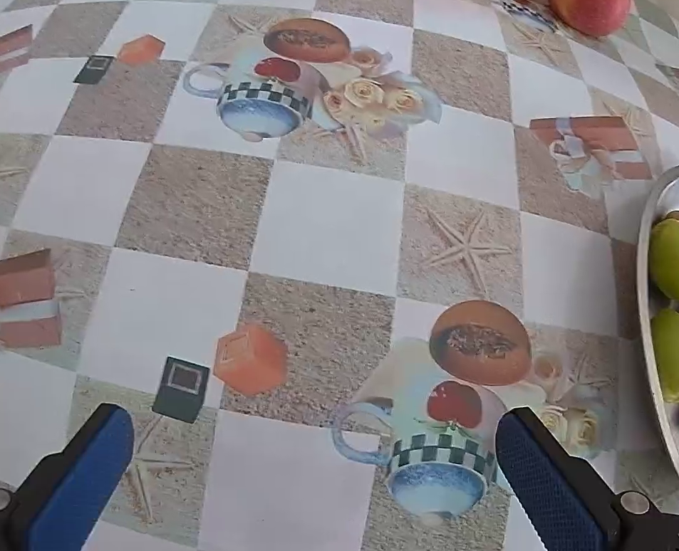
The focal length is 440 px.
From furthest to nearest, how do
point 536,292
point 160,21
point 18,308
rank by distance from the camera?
point 160,21 → point 536,292 → point 18,308

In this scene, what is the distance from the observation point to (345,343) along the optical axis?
0.180 metres

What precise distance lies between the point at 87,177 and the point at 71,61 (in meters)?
0.097

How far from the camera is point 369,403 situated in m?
0.172

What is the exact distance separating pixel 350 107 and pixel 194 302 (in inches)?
5.15

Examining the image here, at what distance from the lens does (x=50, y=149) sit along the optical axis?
0.194 metres

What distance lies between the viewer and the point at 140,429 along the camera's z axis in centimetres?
15.5

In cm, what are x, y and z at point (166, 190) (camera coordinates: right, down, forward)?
(-8.2, -4.1, 19.4)

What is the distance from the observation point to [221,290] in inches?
7.12

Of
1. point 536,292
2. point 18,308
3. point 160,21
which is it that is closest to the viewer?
point 18,308

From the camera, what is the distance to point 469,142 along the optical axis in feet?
0.743

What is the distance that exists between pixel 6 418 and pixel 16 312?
0.050 m

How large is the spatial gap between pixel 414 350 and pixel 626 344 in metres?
0.125

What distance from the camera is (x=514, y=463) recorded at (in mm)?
98

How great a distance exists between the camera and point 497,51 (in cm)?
25.1

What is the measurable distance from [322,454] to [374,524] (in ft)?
0.121

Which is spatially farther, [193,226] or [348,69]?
[348,69]

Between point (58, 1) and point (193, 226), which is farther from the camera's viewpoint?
point (58, 1)

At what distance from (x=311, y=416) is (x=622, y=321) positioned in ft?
0.567

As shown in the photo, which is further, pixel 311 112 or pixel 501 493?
pixel 311 112

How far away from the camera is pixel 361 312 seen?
186mm

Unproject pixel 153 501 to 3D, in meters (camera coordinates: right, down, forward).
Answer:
(-0.073, 0.091, 0.147)

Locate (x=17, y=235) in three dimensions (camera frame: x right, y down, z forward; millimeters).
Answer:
(-160, -20, 175)
